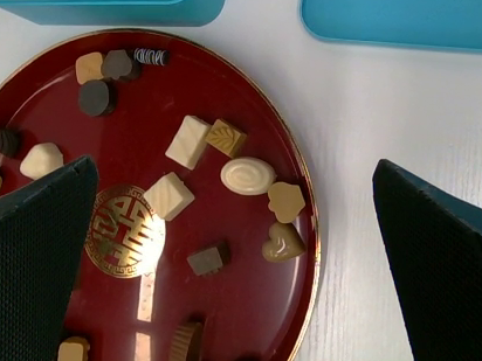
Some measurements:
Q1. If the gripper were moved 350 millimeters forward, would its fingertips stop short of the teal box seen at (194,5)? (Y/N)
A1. N

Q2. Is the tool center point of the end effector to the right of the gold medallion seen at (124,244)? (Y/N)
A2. Y

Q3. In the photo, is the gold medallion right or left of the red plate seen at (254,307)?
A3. Left

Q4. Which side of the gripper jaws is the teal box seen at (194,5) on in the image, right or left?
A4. Left

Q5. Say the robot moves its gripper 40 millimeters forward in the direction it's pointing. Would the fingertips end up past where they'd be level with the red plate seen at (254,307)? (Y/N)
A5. Y

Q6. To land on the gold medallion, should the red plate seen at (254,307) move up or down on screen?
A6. Up

